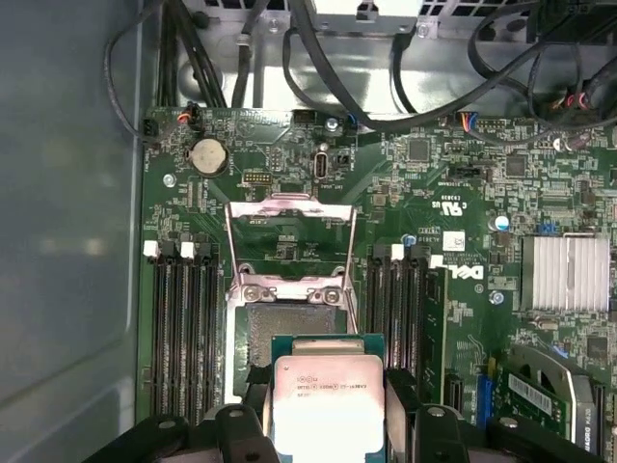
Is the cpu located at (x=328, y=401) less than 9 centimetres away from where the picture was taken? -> no
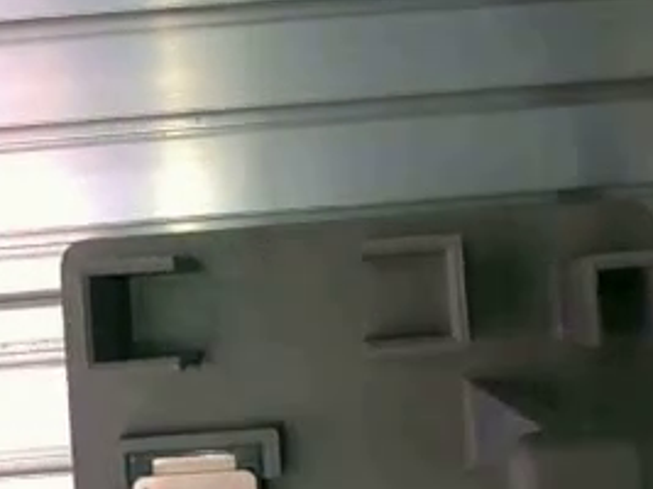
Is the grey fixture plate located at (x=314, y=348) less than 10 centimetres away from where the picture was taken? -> no
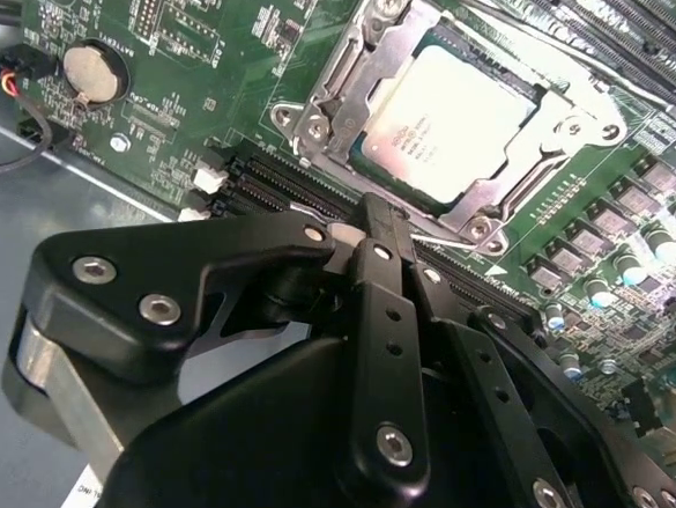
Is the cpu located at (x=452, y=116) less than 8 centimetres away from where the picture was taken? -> no
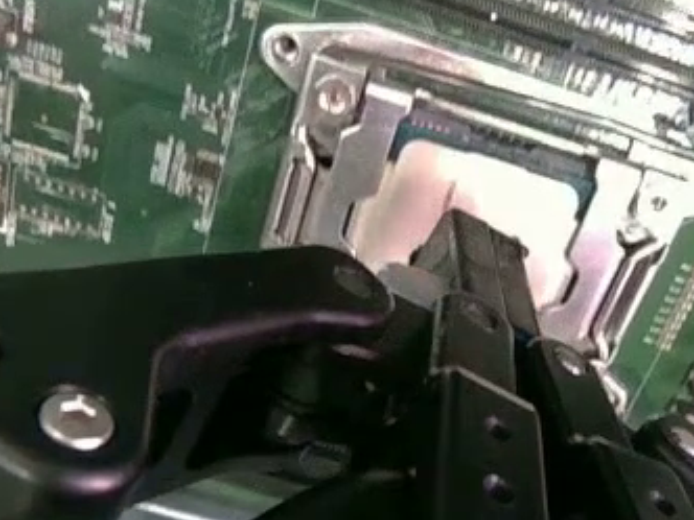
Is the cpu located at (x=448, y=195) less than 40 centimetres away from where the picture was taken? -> yes
